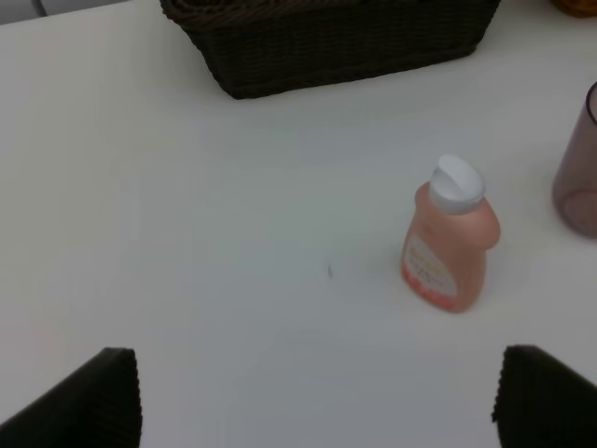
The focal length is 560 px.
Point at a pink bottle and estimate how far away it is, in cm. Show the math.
Location: (454, 226)
Endpoints: (412, 220), (491, 247)
Span in the image = √((491 - 412)² + (247 - 220)²) = 83 px
Actual span ≈ 4.8 cm
Distance = focal length · actual span / span in the image = 560 · 4.8 / 83 = 32.4 cm
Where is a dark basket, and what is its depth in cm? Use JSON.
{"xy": [264, 47], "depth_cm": 44.2}
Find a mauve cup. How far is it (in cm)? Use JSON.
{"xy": [575, 184], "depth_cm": 37.0}
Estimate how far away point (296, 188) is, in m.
0.437
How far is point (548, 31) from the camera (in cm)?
53.7
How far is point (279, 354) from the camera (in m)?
0.359
